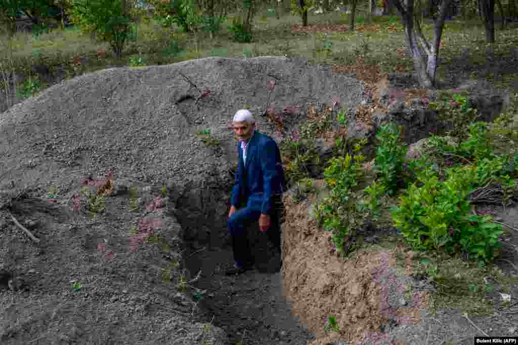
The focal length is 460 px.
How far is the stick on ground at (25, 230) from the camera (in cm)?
366.4
